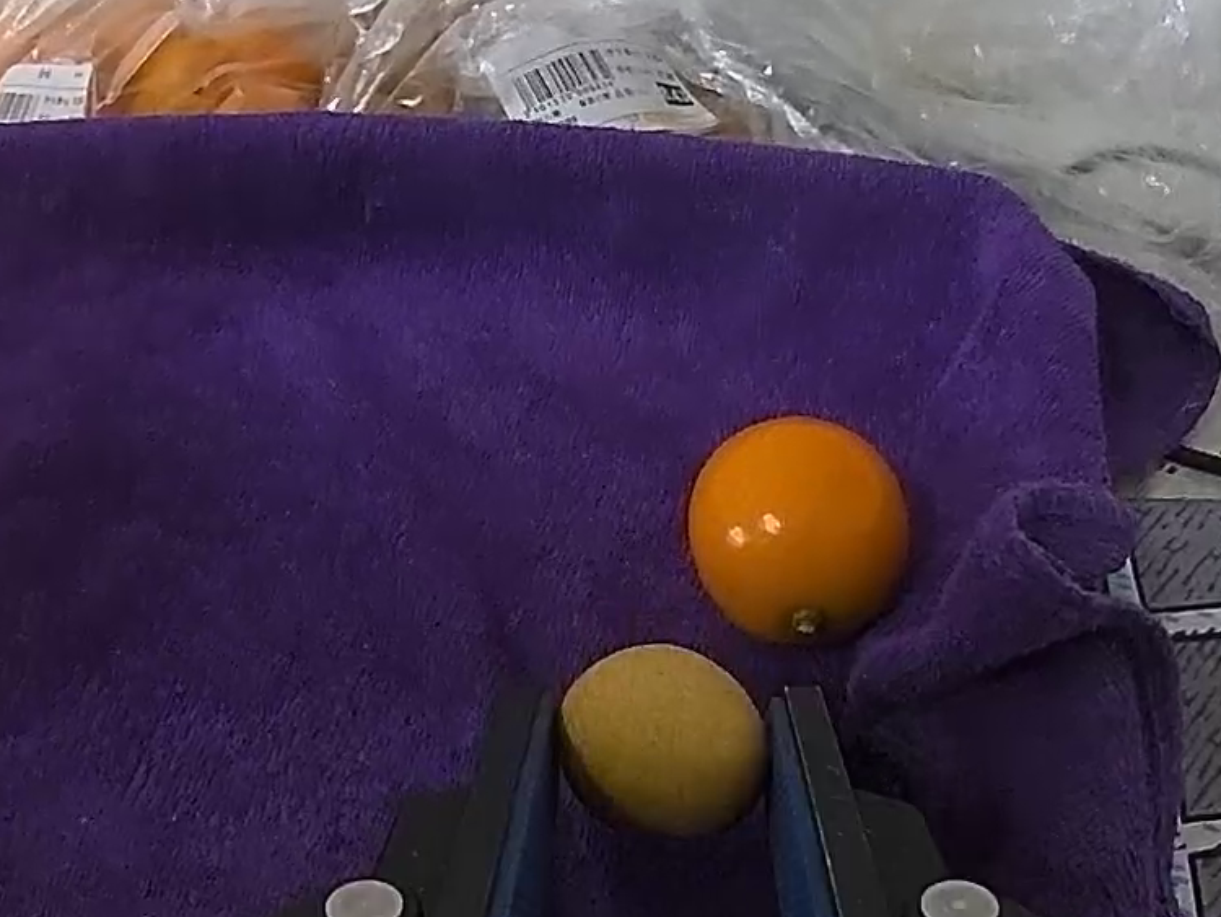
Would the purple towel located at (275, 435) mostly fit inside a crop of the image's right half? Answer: No
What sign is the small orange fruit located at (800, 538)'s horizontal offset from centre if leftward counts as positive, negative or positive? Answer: Negative
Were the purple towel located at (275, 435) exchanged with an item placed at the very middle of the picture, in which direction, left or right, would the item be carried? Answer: Left
